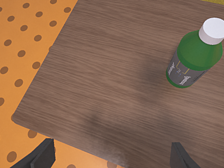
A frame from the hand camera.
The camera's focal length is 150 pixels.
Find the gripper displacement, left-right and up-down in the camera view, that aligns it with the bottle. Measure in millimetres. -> right 107 millimeters / up 81 millimeters
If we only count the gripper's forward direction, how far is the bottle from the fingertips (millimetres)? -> 95 millimeters
